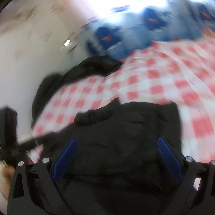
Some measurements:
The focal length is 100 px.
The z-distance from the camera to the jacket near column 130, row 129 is 29 centimetres.
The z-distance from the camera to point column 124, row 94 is 47 centimetres.
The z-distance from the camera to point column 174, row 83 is 33 centimetres.
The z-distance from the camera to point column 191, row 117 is 20 centimetres.
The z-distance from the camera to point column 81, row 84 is 70 centimetres.
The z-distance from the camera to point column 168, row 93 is 31 centimetres.
